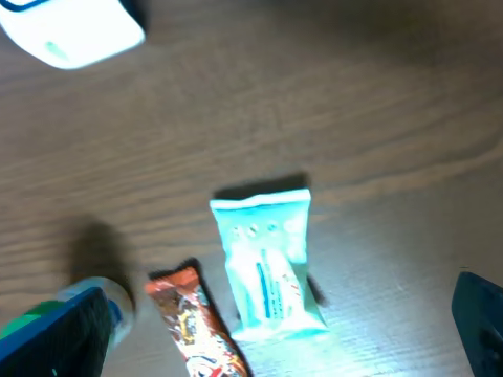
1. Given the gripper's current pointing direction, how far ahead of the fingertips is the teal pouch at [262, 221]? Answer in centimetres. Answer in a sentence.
Along the tool axis, the teal pouch sits beyond the tool tip by 17.2 centimeters.
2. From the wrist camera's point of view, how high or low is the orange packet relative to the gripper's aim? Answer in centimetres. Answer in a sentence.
The end-effector-frame vertical offset from the gripper line to the orange packet comes out to 18.0 centimeters down.
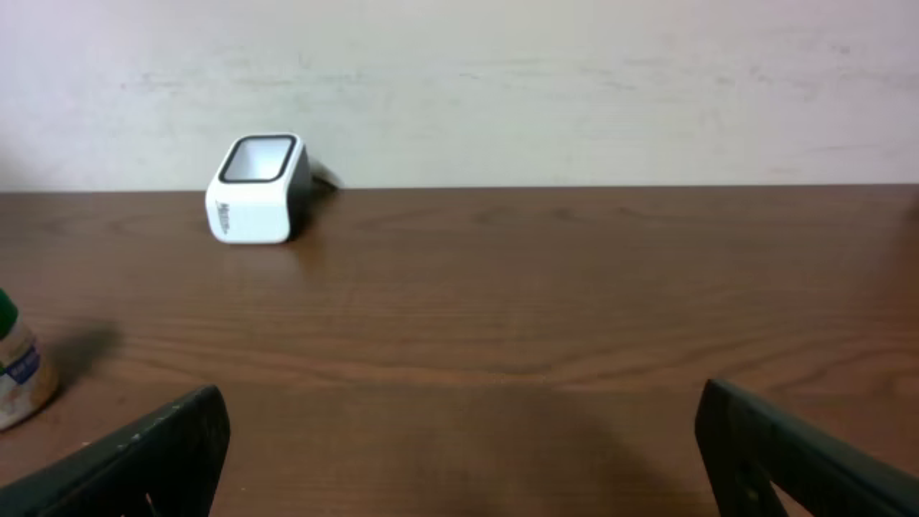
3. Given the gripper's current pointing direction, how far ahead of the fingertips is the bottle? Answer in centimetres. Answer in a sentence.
Along the tool axis, the bottle sits beyond the tool tip by 16.7 centimeters.
